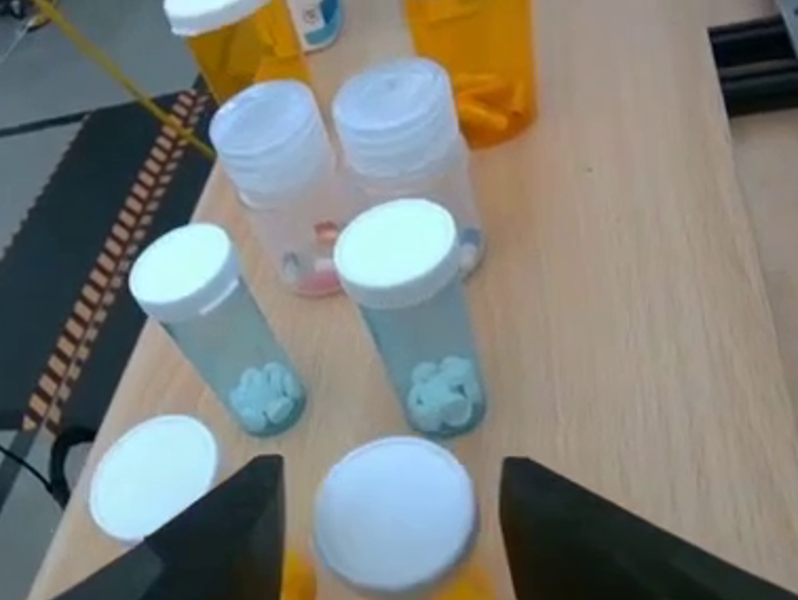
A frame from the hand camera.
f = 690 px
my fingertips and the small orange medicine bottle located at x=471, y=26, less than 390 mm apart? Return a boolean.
true
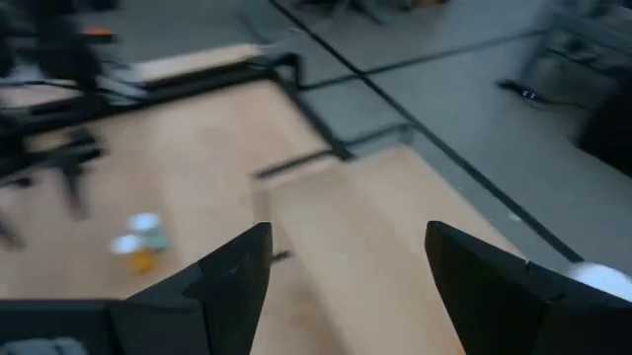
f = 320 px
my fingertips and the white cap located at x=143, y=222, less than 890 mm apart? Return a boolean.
true
